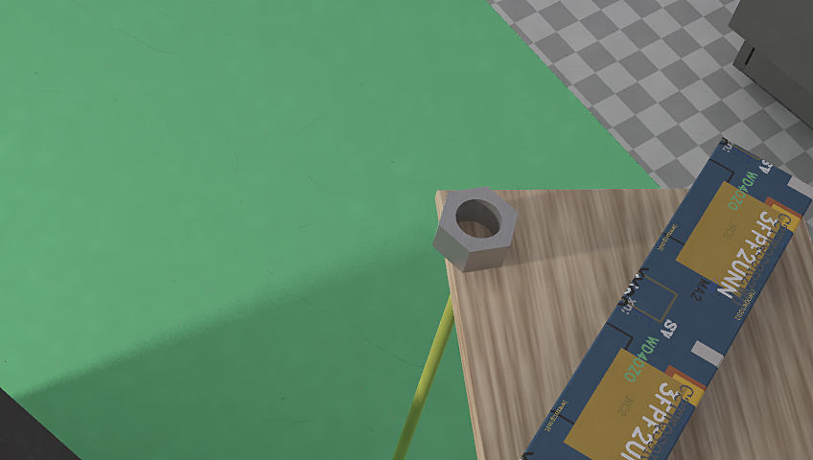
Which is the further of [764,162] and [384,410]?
[384,410]

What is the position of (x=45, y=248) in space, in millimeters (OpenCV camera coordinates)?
(-224, 12, 1008)

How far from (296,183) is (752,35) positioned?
88.4cm

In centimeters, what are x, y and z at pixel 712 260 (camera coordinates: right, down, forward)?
(12.9, 1.3, 68.3)

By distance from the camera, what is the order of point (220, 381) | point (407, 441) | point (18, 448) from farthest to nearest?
point (220, 381), point (407, 441), point (18, 448)

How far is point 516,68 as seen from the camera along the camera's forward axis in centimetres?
115.6

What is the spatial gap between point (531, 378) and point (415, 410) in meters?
0.186

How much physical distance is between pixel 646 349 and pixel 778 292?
0.355 ft

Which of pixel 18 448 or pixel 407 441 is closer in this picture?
pixel 18 448

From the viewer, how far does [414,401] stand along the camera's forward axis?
33.66 inches

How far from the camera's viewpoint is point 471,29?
46.07 inches

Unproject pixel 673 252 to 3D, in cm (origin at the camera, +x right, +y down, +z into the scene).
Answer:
(11.2, 0.9, 68.2)

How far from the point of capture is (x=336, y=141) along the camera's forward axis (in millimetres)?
1093

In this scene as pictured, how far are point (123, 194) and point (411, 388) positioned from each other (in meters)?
0.225

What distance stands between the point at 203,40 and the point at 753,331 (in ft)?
1.742

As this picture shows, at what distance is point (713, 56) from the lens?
6.722 feet

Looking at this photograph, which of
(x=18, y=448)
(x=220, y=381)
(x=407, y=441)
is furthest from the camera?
(x=220, y=381)

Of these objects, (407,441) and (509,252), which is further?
(407,441)

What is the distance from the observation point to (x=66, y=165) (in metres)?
1.046

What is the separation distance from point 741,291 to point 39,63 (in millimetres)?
581

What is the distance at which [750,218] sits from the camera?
2.293 feet

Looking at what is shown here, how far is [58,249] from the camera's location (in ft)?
3.312

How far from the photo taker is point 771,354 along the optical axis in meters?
0.712
